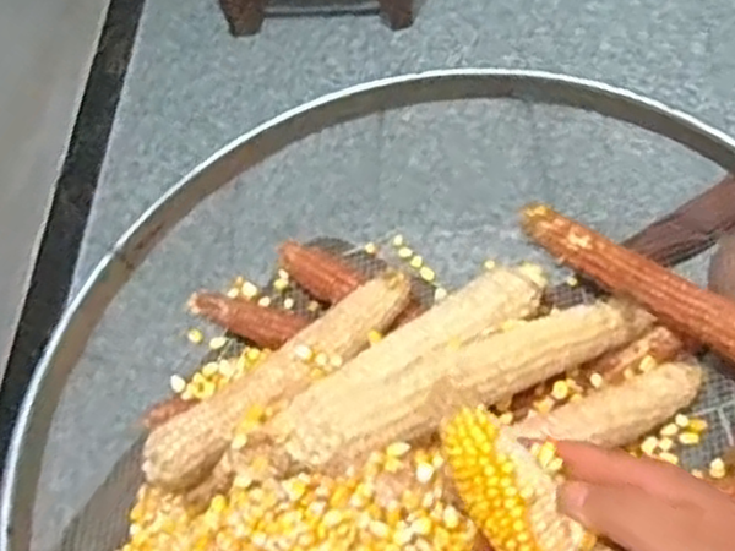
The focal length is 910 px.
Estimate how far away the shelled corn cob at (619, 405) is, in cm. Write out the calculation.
Edges: (516, 437), (703, 368)
Physical span ~ 12.2 cm
Apparent span = sqrt((703 - 516)**2 + (437 - 368)**2) = 199 px
Depth = focal length * physical span / apparent span = 910 * 12.2 / 199 = 55.8 cm
